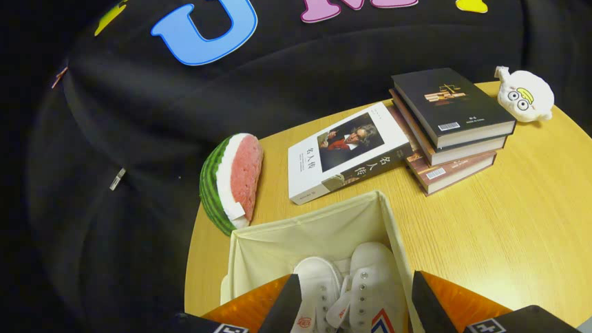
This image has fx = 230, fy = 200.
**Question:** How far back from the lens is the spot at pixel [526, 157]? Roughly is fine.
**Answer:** roughly 29 cm

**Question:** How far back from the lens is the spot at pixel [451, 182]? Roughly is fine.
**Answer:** roughly 34 cm

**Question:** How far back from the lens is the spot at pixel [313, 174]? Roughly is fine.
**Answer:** roughly 46 cm

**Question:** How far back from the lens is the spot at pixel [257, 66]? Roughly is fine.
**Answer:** roughly 63 cm

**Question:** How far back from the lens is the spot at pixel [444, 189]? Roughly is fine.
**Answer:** roughly 35 cm

